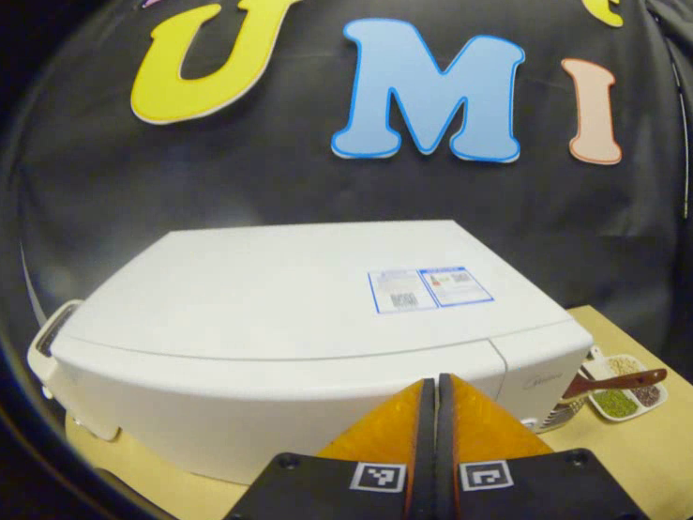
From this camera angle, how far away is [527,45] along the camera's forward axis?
1.207ft

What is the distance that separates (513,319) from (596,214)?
57.0 cm

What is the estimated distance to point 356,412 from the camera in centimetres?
14.8

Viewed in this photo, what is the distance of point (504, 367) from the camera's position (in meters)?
0.145

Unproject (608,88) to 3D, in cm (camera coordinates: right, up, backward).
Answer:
(55.9, 46.2, -37.6)

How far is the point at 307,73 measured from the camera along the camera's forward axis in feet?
1.324

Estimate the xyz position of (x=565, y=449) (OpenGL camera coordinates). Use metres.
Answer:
(0.274, -0.315, -0.254)

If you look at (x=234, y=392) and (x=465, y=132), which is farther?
(x=465, y=132)

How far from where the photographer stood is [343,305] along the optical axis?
0.679ft

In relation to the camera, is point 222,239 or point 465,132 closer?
point 222,239

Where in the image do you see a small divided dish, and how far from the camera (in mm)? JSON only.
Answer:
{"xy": [625, 387], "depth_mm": 190}

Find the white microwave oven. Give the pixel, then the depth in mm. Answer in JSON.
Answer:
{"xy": [299, 319], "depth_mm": 194}

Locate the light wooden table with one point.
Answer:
(655, 469)

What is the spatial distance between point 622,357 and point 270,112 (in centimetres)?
82.4

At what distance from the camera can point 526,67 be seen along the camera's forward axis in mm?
389

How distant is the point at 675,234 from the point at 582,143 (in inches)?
18.33

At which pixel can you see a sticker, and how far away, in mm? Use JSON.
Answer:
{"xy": [436, 284], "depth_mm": 224}

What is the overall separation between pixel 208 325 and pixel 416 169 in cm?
42.7

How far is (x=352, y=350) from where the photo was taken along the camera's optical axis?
0.545 ft

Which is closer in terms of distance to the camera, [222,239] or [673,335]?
[222,239]

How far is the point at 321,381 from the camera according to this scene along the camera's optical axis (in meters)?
0.146
